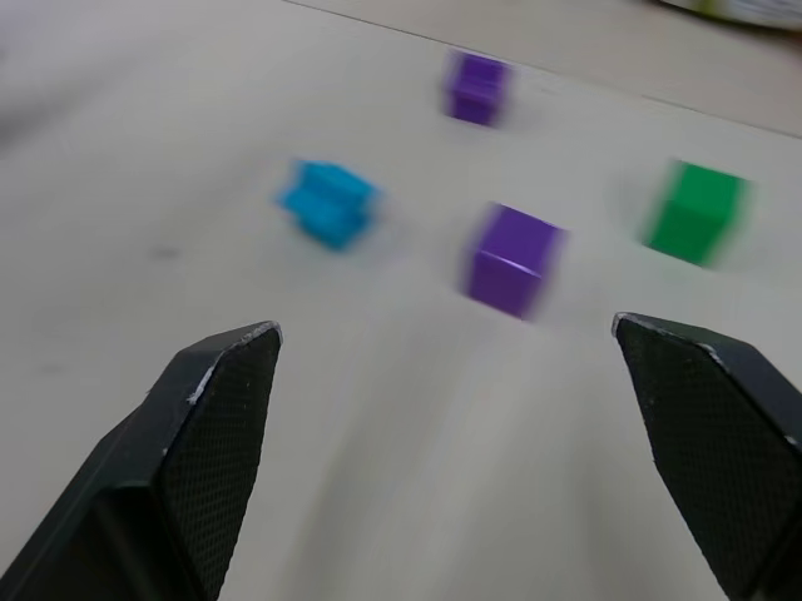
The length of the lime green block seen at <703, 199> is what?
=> roughly 38 millimeters
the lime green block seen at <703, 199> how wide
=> roughly 26 millimeters
